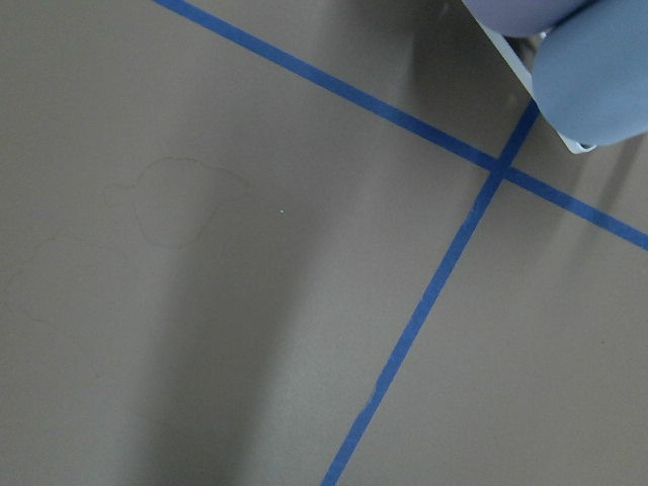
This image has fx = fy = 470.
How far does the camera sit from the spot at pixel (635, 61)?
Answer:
19.8 cm
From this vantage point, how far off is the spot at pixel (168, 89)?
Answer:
33.2 cm
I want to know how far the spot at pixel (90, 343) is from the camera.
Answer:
34.9 cm
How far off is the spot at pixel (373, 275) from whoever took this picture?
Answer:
33.5 cm
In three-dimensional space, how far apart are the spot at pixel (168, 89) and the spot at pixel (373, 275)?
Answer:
19.7 cm
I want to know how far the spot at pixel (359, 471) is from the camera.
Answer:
34.7 cm
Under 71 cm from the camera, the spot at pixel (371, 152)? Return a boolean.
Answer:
true
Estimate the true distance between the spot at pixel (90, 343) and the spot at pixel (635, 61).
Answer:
37.5 cm
